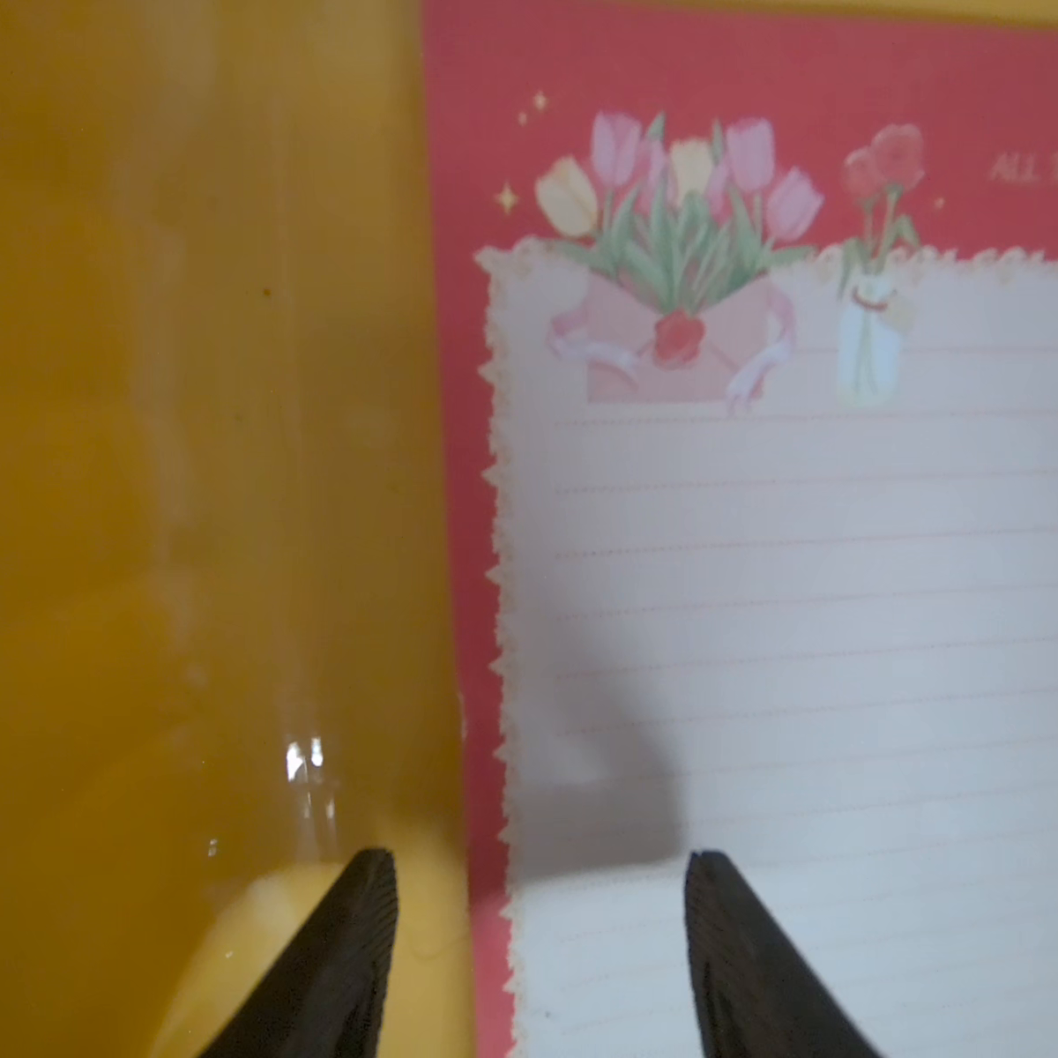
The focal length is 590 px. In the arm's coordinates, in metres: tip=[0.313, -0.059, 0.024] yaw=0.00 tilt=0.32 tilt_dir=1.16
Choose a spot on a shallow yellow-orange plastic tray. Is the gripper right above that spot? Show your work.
Shallow yellow-orange plastic tray: pixel (187, 200)
Where the gripper would land: (527, 835)
Gap right in the image: about -0.046 m
Gap up in the image: about 0.094 m
Image right, in the arm's axes = (cos(yaw), sin(yaw)) = (cos(0.00), sin(0.00)) = (1.000, 0.000)
Image up, in the arm's axes = (-sin(yaw), cos(yaw)) = (0.000, 1.000)
Move = gap right * image right + gap up * image up = -0.046 * (1.000, 0.000) + 0.094 * (0.000, 1.000) = (-0.046, 0.094) m
Target = tip + move = (0.313, -0.059) + (-0.046, 0.094) = (0.267, 0.035) m
Distance to move = sqrt((-0.046)^2 + 0.094^2) = 0.105 m
Lined up (within 0.02 m)? 0.105 >= 0.02, so no
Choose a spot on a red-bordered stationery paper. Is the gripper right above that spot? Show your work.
Red-bordered stationery paper: pixel (905, 321)
Where the gripper would land: (527, 835)
Gap right in the image: about 0.055 m
Gap up in the image: about 0.080 m
Image right, in the arm's axes = (cos(yaw), sin(yaw)) = (cos(0.00), sin(0.00)) = (1.000, 0.000)
Image up, in the arm's axes = (-sin(yaw), cos(yaw)) = (0.000, 1.000)
Move = gap right * image right + gap up * image up = 0.055 * (1.000, 0.000) + 0.080 * (0.000, 1.000) = (0.055, 0.080) m
Target = tip + move = (0.313, -0.059) + (0.055, 0.080) = (0.368, 0.021) m
Distance to move = sqrt(0.055^2 + 0.080^2) = 0.097 m
Lined up (within 0.02 m)? 0.097 >= 0.02, so no
